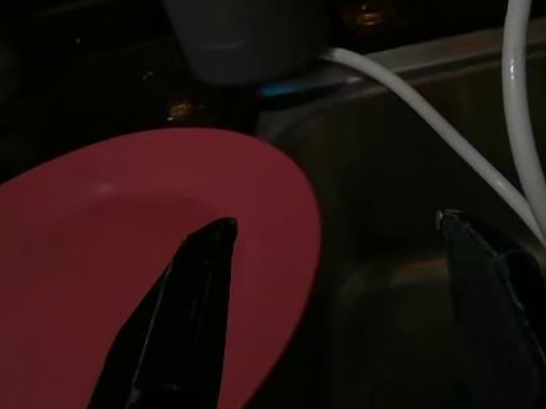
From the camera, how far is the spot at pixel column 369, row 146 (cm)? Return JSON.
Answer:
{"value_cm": 38.5}
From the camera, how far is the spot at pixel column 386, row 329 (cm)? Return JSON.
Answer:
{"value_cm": 42.8}
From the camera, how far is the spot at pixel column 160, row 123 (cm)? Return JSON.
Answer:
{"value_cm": 36.7}
